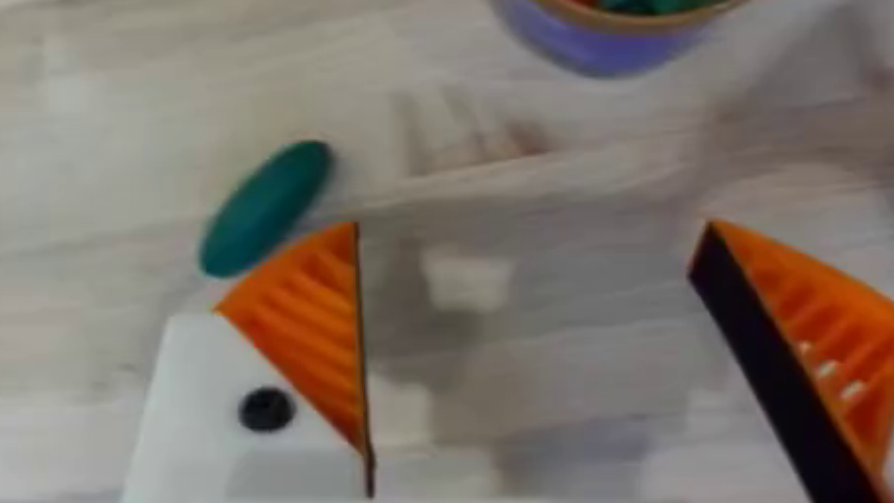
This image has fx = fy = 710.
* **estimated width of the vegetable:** 4 centimetres
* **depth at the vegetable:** 36 centimetres
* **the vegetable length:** 9 centimetres
